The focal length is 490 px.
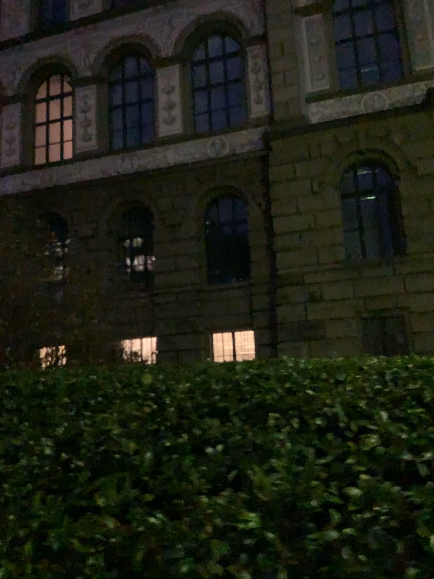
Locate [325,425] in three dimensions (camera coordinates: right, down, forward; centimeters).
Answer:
(40, 52, 177)

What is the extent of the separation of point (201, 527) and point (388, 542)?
0.49 meters

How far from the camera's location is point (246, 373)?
2271mm

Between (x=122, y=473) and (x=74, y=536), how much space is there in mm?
272

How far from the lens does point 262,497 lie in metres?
1.38

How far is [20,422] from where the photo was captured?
200 cm

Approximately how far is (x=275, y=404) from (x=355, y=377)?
0.37 meters

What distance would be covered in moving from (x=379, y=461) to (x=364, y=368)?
2.28 ft

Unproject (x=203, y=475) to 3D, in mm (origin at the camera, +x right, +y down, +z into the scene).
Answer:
(-40, 614, 1556)

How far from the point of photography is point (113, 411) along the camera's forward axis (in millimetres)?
1908

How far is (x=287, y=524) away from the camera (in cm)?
135

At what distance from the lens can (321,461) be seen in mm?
1495

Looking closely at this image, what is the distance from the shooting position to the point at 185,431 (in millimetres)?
1778

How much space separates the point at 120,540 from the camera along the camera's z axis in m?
1.38

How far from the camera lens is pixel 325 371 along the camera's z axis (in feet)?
7.05

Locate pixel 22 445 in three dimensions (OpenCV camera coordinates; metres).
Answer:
(-0.73, 0.61, 1.82)

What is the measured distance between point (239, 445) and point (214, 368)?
0.79 m
